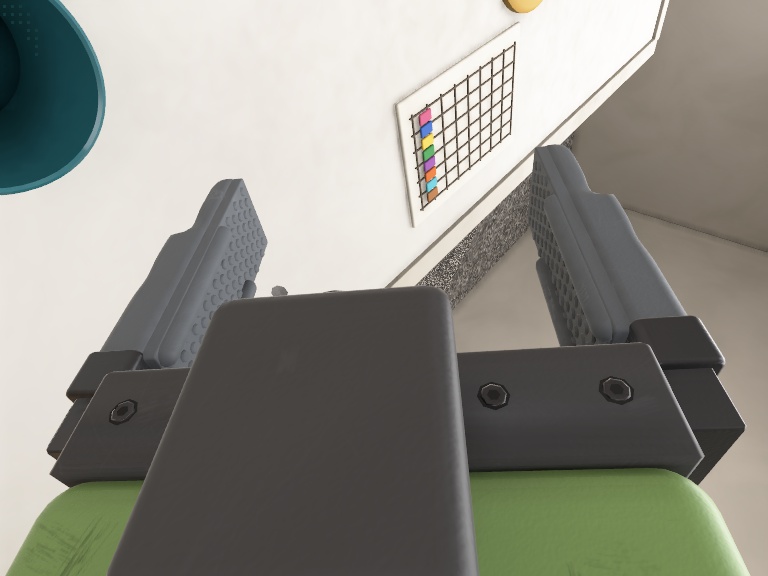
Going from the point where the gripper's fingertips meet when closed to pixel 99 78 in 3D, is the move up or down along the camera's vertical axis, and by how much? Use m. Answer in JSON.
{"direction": "up", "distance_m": 0.062}

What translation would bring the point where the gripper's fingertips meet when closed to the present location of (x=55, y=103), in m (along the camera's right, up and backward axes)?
(-0.169, 0.063, -0.074)

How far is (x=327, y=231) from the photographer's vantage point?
0.510 metres

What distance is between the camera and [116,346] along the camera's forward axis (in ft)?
0.329

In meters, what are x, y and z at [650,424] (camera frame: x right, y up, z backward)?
(0.037, -0.019, -0.062)

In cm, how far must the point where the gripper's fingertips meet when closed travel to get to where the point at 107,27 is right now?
25.5

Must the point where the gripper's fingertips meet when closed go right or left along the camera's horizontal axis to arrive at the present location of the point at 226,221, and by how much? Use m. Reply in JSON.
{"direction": "left", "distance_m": 0.049}

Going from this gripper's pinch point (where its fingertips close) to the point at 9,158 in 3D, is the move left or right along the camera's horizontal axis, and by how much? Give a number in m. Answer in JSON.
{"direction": "left", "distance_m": 0.181}

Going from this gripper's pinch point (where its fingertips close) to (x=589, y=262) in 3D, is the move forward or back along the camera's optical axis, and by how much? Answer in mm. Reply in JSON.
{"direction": "back", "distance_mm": 55}

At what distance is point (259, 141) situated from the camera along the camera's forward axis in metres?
0.397

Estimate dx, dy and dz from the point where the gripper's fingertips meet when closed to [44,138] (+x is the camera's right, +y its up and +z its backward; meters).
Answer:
(-0.170, 0.043, -0.068)

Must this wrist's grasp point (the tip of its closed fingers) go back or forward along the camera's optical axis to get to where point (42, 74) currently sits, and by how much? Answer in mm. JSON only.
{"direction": "forward", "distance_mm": 82}

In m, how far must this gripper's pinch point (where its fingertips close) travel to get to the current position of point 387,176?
0.406

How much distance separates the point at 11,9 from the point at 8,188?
0.100 meters

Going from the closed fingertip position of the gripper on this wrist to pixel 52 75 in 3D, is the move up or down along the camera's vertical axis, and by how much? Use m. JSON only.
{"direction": "up", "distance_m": 0.077}

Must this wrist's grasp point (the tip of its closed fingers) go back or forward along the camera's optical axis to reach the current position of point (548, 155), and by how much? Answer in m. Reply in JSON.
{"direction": "back", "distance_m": 0.020}

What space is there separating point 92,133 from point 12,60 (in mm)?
103

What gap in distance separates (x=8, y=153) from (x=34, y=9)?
0.068 m

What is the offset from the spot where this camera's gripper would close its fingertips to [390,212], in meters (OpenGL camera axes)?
(0.007, 0.067, -0.427)

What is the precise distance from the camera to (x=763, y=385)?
2.076 meters
